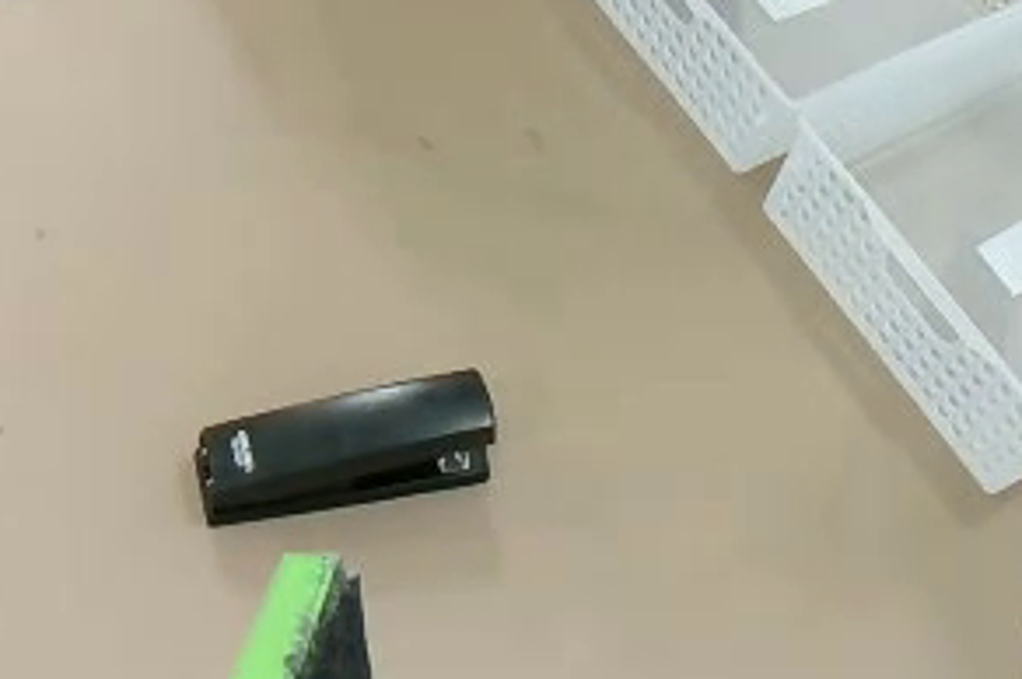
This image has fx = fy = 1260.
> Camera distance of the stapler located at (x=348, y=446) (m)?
0.464 metres
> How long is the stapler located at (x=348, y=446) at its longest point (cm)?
11.7 centimetres
